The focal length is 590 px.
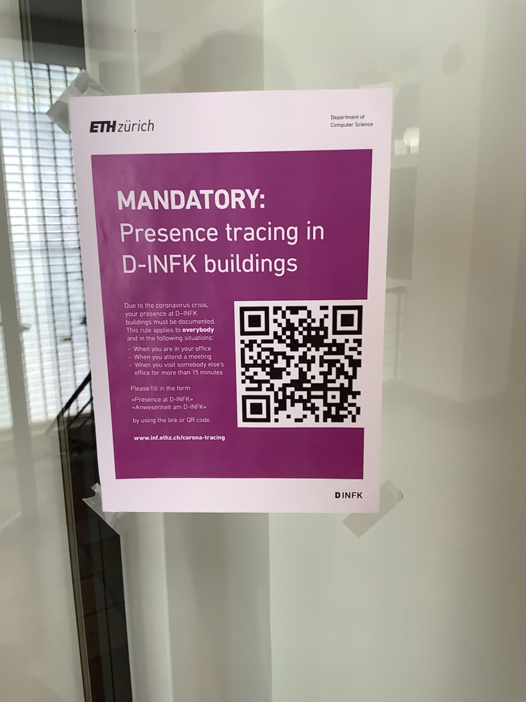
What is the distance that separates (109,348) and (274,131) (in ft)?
0.61

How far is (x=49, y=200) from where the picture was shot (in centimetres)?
92

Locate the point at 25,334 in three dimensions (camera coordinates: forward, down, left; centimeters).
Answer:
(108, -2, 44)

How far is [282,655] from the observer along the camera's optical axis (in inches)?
47.0

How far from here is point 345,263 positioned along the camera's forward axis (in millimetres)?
400

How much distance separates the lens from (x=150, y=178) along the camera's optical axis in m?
0.39

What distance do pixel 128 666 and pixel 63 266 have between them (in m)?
0.70

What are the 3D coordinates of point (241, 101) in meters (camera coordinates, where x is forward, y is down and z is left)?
(0.39, -0.16, 0.01)

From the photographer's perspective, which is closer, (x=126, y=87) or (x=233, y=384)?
(x=233, y=384)

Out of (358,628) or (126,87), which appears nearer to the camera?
(126,87)

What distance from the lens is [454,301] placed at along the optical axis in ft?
2.83

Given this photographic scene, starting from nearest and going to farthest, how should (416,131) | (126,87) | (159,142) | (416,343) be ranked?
(159,142) < (126,87) < (416,131) < (416,343)

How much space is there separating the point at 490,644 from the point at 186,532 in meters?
0.51

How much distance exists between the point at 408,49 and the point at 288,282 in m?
0.60

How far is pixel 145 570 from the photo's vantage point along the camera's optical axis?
0.96 meters

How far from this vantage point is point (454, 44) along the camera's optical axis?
80 cm

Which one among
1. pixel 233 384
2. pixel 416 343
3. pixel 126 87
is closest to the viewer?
pixel 233 384

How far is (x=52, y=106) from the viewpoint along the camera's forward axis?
17.2 inches

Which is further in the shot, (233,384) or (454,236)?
(454,236)

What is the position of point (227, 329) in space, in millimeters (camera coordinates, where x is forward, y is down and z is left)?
(414, -10, 24)

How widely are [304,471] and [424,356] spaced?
1.69ft

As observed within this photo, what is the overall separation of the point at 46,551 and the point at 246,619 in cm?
42

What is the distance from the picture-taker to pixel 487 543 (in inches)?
35.5
